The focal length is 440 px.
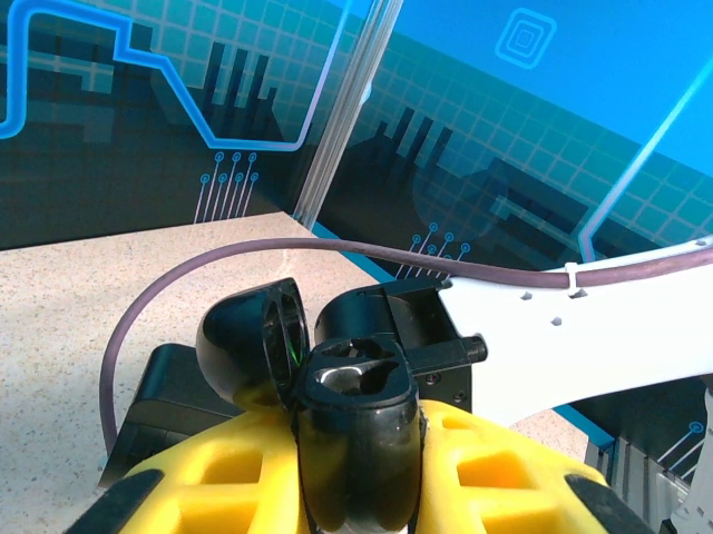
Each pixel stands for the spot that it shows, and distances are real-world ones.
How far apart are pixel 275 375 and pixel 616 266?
0.186m

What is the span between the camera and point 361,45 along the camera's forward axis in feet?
2.646

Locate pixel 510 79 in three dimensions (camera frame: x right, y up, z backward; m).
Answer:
(0.253, 0.306, -0.705)

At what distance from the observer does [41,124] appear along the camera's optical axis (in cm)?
48.6

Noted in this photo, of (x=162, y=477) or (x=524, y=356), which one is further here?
(x=524, y=356)

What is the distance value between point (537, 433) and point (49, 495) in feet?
1.936

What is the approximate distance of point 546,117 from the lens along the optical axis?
68.8cm

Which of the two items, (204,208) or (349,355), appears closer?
(349,355)

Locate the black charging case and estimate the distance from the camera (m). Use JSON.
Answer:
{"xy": [351, 417], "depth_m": 0.065}

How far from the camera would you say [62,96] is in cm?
48.8

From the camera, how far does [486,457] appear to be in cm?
6.9

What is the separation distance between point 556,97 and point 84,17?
64.3cm

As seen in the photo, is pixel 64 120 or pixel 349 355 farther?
pixel 64 120

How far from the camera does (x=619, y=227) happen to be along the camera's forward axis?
66.0cm

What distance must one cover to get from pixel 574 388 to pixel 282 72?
2.234 feet

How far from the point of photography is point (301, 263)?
0.782 meters

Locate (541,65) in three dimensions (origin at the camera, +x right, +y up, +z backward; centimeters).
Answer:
(29.2, 31.7, -67.6)

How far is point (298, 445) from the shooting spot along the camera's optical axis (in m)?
0.072
